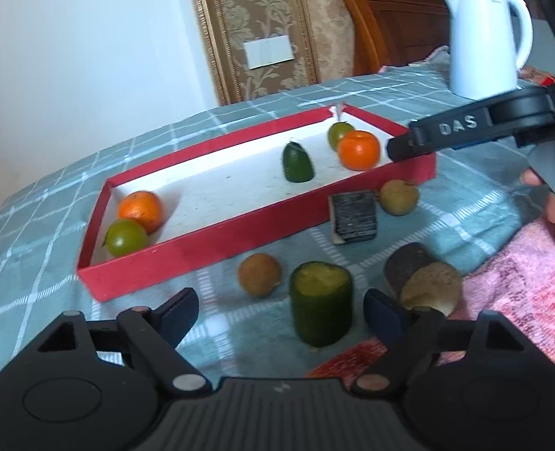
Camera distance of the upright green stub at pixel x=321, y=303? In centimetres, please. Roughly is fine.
14 cm.
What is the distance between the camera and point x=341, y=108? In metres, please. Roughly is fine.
0.39 m.
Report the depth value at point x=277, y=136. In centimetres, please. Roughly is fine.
38 cm.
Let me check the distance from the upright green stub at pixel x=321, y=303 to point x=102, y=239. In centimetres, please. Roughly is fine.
22 cm.
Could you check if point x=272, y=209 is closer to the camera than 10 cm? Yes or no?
No.
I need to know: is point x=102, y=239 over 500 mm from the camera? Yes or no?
No.
